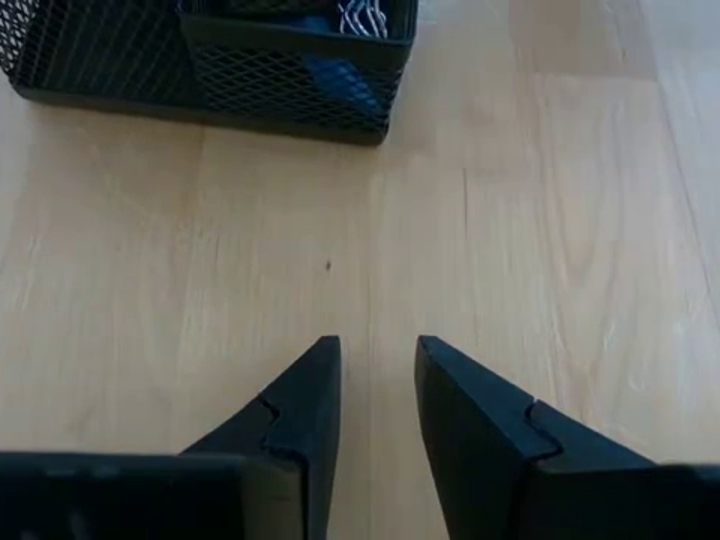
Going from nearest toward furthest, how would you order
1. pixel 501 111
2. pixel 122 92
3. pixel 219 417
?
pixel 219 417 < pixel 122 92 < pixel 501 111

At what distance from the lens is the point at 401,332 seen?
0.120m

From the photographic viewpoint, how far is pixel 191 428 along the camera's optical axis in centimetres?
10.5

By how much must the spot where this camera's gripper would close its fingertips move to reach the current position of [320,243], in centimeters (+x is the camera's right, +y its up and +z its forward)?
(-1.2, 2.7, 1.8)

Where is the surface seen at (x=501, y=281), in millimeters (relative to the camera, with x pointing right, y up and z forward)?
(35, -3, 125)

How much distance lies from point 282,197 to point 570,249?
0.077 meters

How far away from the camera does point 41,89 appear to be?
0.404ft

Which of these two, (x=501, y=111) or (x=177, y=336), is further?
(x=501, y=111)

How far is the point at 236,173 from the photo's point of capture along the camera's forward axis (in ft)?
0.431

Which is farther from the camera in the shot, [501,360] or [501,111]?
[501,111]

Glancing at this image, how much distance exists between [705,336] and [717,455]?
28 millimetres

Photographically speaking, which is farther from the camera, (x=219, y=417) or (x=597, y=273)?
(x=597, y=273)

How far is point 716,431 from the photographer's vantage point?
0.383 ft

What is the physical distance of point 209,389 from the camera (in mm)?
108

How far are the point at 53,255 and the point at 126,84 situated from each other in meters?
0.050

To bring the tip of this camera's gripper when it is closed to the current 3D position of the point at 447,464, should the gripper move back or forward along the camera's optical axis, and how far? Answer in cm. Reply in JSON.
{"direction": "back", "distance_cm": 2.6}

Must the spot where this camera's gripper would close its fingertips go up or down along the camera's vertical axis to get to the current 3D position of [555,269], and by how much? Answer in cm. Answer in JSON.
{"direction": "up", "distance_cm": 2.0}

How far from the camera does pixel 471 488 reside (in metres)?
0.074

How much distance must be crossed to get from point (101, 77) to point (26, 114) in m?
0.024

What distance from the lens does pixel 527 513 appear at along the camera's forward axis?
0.059m

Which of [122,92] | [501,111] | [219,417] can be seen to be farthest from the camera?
[501,111]

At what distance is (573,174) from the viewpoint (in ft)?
0.462

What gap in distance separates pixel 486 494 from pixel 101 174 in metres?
0.117

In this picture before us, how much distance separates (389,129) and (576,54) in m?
0.070

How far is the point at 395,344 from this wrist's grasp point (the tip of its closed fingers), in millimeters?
11

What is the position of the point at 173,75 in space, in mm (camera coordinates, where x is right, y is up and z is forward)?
(-51, 53, 129)

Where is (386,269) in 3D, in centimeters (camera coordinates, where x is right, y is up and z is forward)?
(0.6, 0.0, 12.6)
